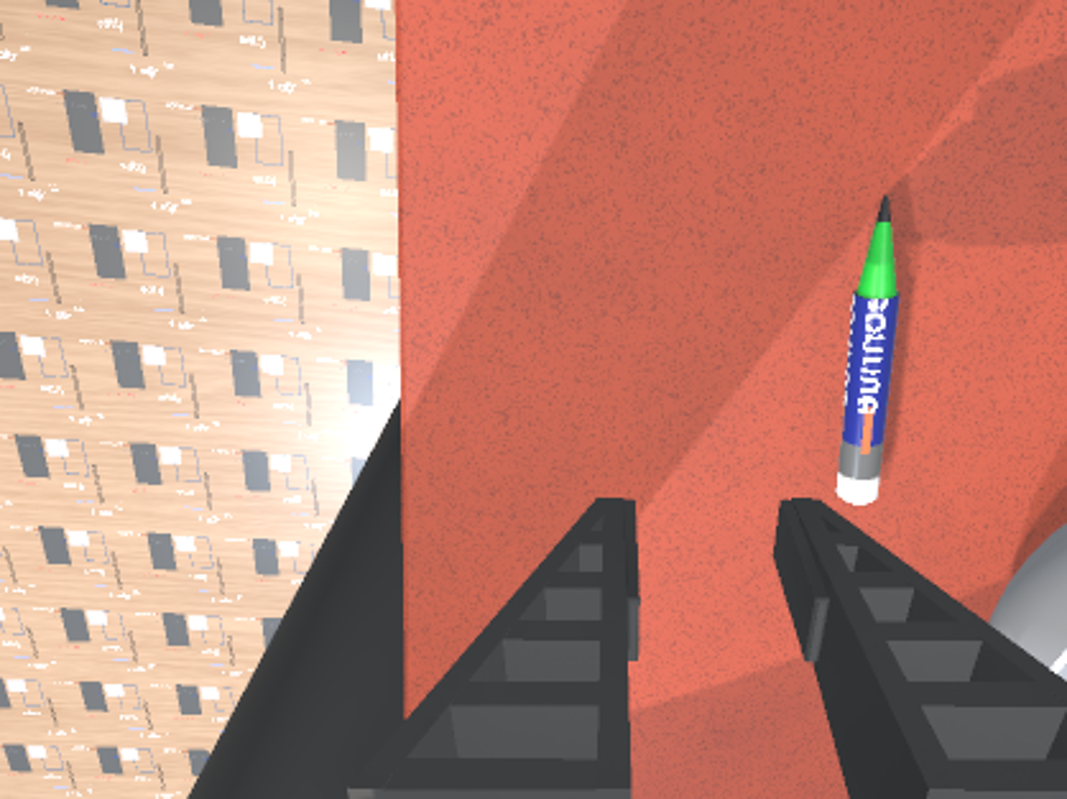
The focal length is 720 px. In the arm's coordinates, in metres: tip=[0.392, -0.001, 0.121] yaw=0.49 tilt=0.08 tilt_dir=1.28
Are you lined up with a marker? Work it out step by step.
Marker: pixel (869, 366)
Spot straight below the gripper: (645, 330)
Gap right in the image ≈ 0.067 m
Gap up in the image ≈ -0.008 m
Image right, in the arm's axes = (cos(yaw), sin(yaw)) = (cos(0.49), sin(0.49)) = (0.882, 0.471)
Image up, in the arm's axes = (-sin(yaw), cos(yaw)) = (-0.471, 0.882)
Move = gap right × image right + gap up × image up = 0.067 × (0.882, 0.471) + (-0.008) × (-0.471, 0.882) = (0.063, 0.025) m
Goal = tip + move = (0.392, -0.001) + (0.063, 0.025) = (0.455, 0.024) m
Distance to move = √(0.063² + 0.025²) = 0.068 m
Lined up (within 0.02 m)? 0.068 ≥ 0.02, so no
